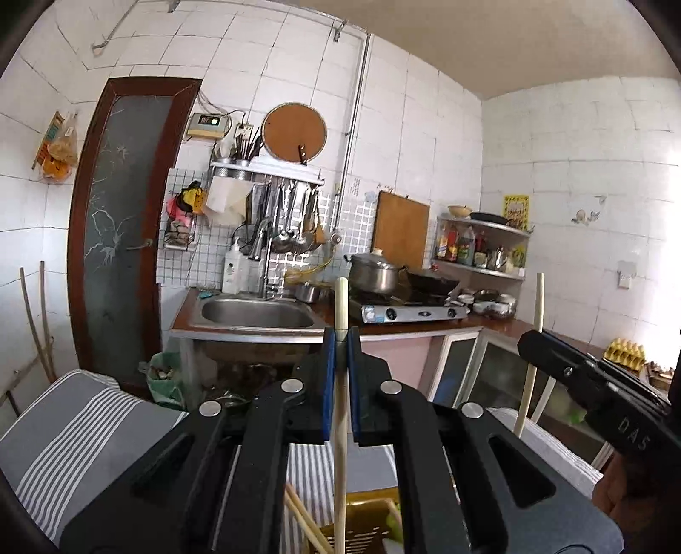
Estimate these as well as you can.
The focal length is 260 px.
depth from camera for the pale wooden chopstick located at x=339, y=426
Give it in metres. Roughly 0.102 metres.
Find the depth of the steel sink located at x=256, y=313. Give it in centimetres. Roughly 104.9 centimetres.
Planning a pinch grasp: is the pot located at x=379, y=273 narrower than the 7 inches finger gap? No.
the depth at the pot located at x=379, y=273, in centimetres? Roughly 119.6 centimetres.
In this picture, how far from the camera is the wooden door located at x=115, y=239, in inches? Roughly 39.3 inches.
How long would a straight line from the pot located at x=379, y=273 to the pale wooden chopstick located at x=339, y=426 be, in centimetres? Roughly 111.0 centimetres.
